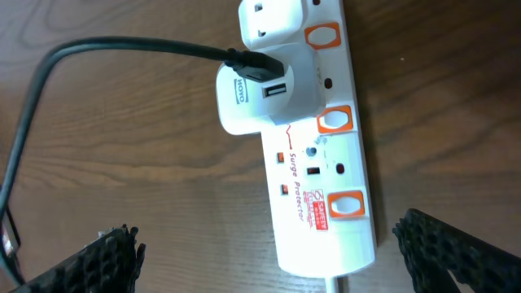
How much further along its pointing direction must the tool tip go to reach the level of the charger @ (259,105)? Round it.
3 inches.
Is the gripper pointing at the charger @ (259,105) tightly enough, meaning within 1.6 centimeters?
No.
